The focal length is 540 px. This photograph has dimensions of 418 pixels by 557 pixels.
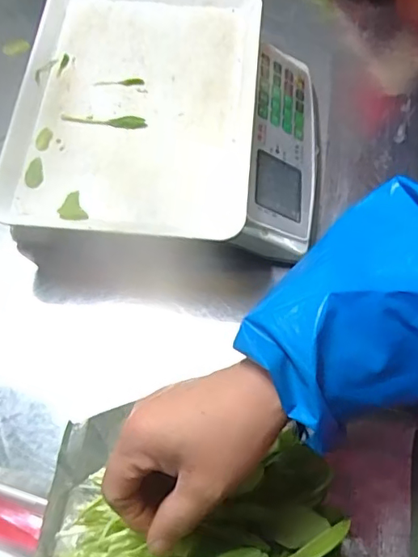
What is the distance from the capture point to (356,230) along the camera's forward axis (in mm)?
340

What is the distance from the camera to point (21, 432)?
1.528 ft

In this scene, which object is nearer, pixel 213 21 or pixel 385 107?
pixel 213 21

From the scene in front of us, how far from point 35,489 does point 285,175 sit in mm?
347

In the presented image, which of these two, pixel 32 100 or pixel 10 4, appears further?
pixel 10 4

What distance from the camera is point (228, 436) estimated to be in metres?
0.29

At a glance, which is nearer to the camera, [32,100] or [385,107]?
[32,100]

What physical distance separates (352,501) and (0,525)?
10.97 inches

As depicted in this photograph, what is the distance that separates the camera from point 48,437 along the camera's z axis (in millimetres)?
465

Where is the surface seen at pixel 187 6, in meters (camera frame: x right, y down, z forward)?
(-0.021, -0.268, 0.534)

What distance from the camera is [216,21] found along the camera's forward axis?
1.723 feet

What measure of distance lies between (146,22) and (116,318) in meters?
0.29

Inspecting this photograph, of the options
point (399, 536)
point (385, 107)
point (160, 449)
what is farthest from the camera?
point (385, 107)

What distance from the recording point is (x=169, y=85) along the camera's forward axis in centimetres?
50.2

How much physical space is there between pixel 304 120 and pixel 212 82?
0.11 meters

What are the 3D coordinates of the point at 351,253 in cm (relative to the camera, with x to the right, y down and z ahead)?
(8.6, -1.5, 32.5)

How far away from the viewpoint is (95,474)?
444mm

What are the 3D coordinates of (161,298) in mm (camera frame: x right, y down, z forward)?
(-47, 20, 537)

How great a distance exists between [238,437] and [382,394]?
0.09 m

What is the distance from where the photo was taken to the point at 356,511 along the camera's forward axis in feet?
1.42

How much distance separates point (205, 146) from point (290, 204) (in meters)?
0.09

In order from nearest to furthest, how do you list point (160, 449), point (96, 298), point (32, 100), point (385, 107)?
point (160, 449), point (32, 100), point (96, 298), point (385, 107)

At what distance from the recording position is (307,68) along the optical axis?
58.0cm
